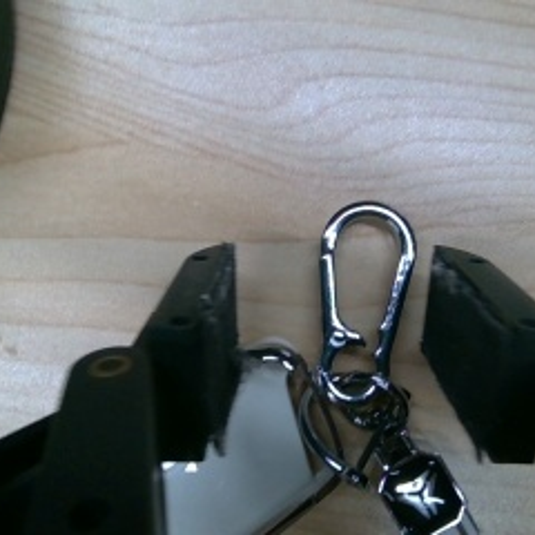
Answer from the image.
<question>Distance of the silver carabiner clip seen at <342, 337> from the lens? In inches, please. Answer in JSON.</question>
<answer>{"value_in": 4.4}</answer>
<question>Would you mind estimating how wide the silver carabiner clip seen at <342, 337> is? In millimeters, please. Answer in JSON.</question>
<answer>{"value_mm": 19}</answer>
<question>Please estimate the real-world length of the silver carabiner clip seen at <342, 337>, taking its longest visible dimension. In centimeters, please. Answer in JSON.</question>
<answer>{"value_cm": 4.5}</answer>
